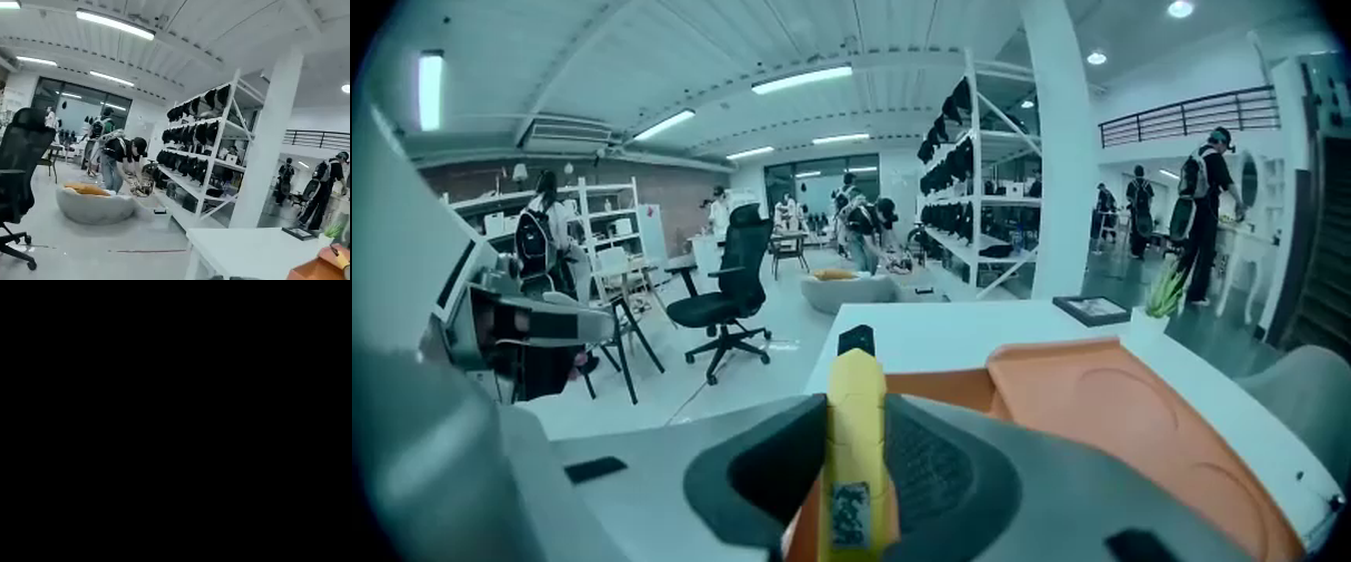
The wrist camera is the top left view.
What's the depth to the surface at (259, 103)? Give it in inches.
Somewhere near 79.7 in.
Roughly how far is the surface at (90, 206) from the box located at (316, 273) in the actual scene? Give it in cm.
Best guess: 201.6 cm.
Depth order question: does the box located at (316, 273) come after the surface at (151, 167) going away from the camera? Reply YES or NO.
NO
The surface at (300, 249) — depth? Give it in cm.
That's 37.2 cm.
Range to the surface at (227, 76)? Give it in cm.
Close to 348.9 cm.
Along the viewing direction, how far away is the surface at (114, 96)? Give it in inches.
234.7 in from the camera.
